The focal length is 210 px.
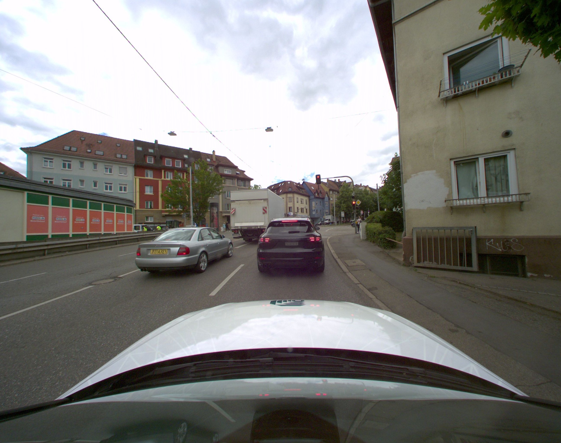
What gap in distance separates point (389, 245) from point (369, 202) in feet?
211

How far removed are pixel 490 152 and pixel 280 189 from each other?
2720 inches

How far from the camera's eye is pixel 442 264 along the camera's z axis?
5639 millimetres

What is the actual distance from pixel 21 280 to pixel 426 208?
11.7 meters

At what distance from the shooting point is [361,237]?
42.2 feet

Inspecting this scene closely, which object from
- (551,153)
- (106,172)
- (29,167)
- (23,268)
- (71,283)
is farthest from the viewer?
(106,172)

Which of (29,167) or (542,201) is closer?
(542,201)

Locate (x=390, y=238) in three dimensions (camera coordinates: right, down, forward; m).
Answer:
(3.97, 0.68, 7.82)

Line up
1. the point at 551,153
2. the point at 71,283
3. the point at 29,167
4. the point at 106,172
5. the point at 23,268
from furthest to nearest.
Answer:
1. the point at 106,172
2. the point at 29,167
3. the point at 23,268
4. the point at 71,283
5. the point at 551,153

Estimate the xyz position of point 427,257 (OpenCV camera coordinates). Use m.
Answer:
(3.99, 1.04, 5.85)

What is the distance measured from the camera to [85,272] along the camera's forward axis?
6.81m

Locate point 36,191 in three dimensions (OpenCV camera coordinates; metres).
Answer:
(-13.49, -1.56, 11.39)

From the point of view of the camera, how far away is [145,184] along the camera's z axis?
44.0m

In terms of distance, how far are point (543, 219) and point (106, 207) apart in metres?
22.5

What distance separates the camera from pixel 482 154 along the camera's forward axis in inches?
214

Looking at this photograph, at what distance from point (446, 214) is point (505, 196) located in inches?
48.4

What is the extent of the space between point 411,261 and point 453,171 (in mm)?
2743

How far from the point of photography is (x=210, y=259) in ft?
22.9

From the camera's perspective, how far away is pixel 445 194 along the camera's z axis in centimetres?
581

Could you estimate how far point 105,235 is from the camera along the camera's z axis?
13639 mm

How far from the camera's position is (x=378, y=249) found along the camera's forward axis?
8999mm

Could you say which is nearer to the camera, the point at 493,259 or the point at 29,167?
the point at 493,259

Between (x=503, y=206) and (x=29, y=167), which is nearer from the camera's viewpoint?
(x=503, y=206)
